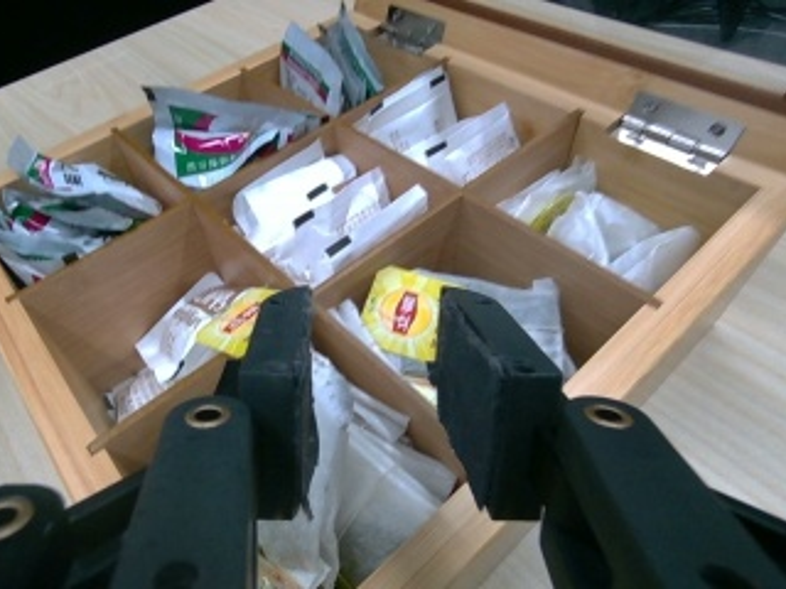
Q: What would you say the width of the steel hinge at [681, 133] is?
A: 2.1cm
